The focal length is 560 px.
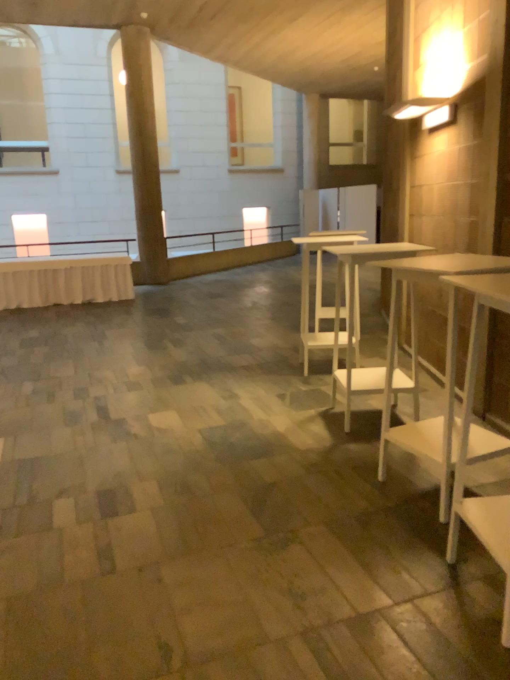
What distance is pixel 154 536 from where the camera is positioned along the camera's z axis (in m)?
2.54

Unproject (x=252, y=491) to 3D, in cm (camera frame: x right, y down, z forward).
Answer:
(-1, 84, 293)

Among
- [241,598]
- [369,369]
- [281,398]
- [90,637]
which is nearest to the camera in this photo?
[90,637]

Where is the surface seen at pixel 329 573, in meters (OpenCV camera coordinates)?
(0.30, 0.97, 2.24)

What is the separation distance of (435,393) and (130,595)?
2473 millimetres

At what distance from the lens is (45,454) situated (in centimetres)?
346

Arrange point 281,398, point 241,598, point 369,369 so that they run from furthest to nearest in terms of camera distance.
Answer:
point 281,398 → point 369,369 → point 241,598

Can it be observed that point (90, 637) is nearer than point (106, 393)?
Yes

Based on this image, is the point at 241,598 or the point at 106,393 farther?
the point at 106,393

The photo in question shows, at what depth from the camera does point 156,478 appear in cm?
310

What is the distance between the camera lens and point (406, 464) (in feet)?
9.46

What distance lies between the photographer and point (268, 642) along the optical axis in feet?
6.24

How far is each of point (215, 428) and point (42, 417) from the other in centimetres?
132

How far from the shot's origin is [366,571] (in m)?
2.25

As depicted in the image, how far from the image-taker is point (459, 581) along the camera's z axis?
7.10 ft

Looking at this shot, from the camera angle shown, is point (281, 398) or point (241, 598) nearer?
point (241, 598)

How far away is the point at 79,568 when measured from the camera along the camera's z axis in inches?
91.7

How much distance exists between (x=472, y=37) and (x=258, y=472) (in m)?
2.97

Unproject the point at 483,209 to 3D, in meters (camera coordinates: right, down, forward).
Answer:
(1.50, -0.80, 3.63)

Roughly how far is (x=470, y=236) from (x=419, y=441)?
1721 mm

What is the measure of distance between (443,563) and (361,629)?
0.51m

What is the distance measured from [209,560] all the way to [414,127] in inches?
164

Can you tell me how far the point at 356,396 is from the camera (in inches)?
149
